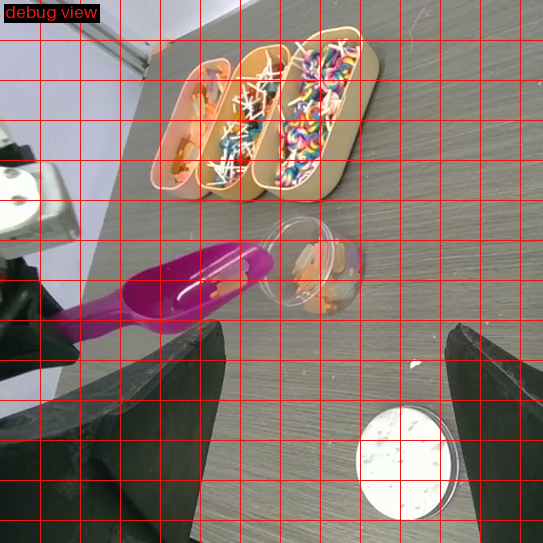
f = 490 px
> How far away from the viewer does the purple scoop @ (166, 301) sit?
15.6 inches
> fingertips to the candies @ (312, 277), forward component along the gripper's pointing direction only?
8.4 inches
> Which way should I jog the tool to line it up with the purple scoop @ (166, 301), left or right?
Left
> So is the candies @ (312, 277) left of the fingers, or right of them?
Left
